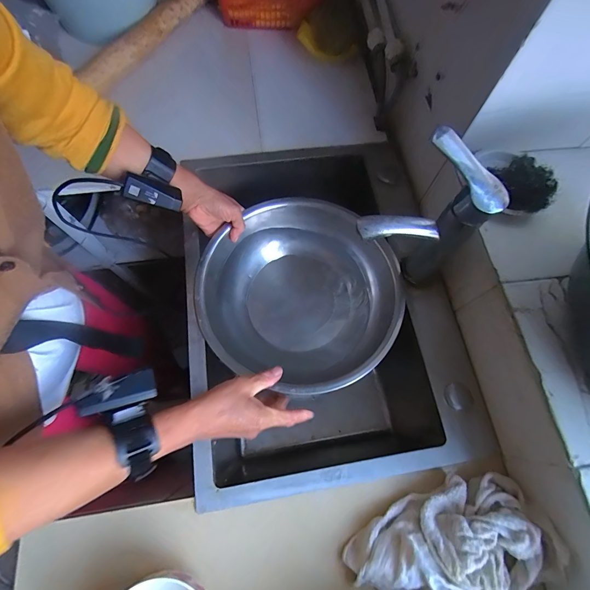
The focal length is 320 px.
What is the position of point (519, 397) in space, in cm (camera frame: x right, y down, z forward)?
(27.3, 12.5, 39.1)

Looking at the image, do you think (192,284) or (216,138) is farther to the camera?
(216,138)

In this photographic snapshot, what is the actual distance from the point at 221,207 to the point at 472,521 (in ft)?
1.665

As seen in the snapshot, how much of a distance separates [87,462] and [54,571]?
0.220 metres

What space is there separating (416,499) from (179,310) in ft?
2.707

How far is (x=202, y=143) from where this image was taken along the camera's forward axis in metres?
0.833

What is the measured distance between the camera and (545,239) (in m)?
0.411

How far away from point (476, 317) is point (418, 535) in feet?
0.913

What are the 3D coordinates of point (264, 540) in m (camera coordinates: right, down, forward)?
(-0.040, 0.322, 0.423)

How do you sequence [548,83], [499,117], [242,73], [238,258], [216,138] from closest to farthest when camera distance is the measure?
[548,83] < [499,117] < [238,258] < [242,73] < [216,138]

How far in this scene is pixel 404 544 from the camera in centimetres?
35.7

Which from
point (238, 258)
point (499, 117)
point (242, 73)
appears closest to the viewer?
point (499, 117)

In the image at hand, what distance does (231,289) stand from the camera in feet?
1.745

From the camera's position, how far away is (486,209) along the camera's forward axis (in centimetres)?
33.3

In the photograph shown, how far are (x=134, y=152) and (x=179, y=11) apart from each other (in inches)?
20.00

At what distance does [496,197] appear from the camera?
1.122 ft

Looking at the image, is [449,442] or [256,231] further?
[256,231]

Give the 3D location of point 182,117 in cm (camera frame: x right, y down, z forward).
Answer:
(-29.5, -46.4, 84.3)

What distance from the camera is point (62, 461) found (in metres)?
0.269

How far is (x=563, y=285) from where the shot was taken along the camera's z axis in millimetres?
397

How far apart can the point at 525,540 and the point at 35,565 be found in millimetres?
541

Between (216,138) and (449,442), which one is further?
(216,138)

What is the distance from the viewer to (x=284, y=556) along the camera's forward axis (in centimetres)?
41.3
